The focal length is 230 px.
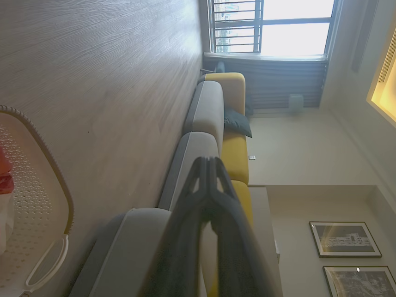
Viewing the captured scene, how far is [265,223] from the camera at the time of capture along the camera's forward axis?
91.95 inches

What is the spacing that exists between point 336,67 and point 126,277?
443.7cm

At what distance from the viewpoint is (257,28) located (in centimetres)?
373.6

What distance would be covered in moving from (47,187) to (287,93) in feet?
13.80

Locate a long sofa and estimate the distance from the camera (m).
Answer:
(233, 151), 2.632 m

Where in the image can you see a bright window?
(294, 17)

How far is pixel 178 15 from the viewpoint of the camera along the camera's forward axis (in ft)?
6.75

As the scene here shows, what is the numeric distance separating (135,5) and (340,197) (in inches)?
120.00

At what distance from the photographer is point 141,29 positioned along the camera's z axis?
1232 millimetres

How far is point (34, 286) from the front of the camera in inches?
15.90

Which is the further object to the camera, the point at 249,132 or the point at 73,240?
the point at 249,132

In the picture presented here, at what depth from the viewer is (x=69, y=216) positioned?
500 millimetres

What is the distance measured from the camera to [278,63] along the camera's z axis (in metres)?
3.76

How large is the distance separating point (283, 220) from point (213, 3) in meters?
3.42

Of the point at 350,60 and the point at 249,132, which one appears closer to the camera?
the point at 249,132

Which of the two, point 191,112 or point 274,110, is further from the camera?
point 274,110

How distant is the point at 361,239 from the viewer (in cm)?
244.3

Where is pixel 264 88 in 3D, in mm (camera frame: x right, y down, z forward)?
(1196, -1097, 3990)

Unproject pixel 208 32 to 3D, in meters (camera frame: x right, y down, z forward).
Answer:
(0.165, -1.887, 3.568)
